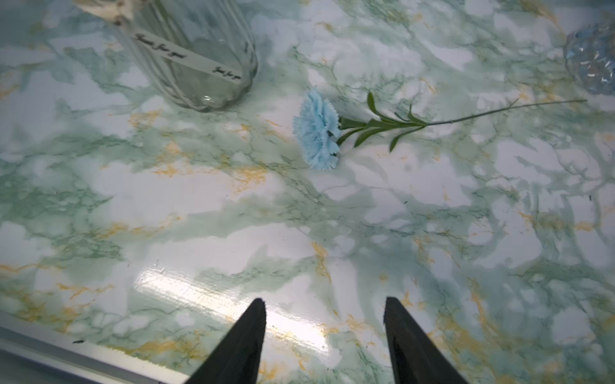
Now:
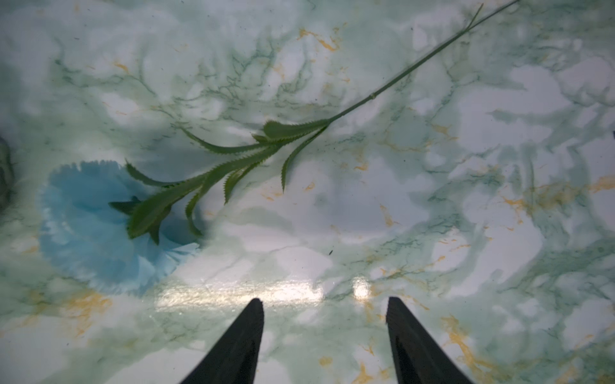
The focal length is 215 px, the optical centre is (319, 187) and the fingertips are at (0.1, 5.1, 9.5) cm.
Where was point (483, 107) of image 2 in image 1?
[511, 152]
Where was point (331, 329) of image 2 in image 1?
[393, 254]
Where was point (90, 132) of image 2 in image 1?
[295, 84]
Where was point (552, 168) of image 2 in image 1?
[550, 203]
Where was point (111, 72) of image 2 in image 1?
[318, 61]
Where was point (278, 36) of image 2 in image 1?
[407, 76]
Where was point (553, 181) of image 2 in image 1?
[550, 212]
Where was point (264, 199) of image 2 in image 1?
[375, 155]
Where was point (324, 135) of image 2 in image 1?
[419, 132]
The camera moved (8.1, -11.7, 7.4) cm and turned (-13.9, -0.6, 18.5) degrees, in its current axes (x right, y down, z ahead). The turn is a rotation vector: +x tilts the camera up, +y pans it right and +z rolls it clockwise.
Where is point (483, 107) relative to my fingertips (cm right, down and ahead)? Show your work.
Match in image 1: (511, 152)
Lens distortion: small
Corrected for the turn = (511, 152) rotated by (13.9, 0.6, -18.5) degrees = (505, 26)
Disparity in y = 26 − 107 = -81 px
Pixels from centre = 26 − 187 = -161 px
Depth = (focal length × move down − pixels from centre × move ahead) ÷ disparity = (215 × (-11.7) − (-161) × 7.4) ÷ (-81) = (-2515.5 − (-1191.4)) ÷ (-81) = -1324.1 ÷ (-81) = 16.3 cm
Right of the camera ≈ 12.4 cm
Down from the camera ≈ -5.7 cm
From the fingertips = (right, down, depth) − fingertips = (12.4, -5.7, 16.3) − (0.1, 5.1, 9.5) = (12.3, -10.8, 6.8) cm
Between the fingers? no
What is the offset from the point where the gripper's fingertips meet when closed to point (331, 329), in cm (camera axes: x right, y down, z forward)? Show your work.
Match in image 1: (393, 254)
Lens distortion: small
Corrected for the turn = (393, 254) rotated by (13.9, 0.6, -18.5) degrees = (402, 175)
Disparity in y = 175 − 329 = -154 px
Pixels from centre = 175 − 187 = -12 px
Depth = (focal length × move down − pixels from centre × move ahead) ÷ disparity = (215 × (-11.7) − (-12) × 7.4) ÷ (-154) = (-2515.5 − (-88.8)) ÷ (-154) = -2426.7 ÷ (-154) = 15.8 cm
Right of the camera ≈ 0.9 cm
Down from the camera ≈ 9.7 cm
From the fingertips = (right, down, depth) − fingertips = (0.9, 9.7, 15.8) − (0.1, 5.1, 9.5) = (0.8, 4.6, 6.3) cm
Between the fingers? no
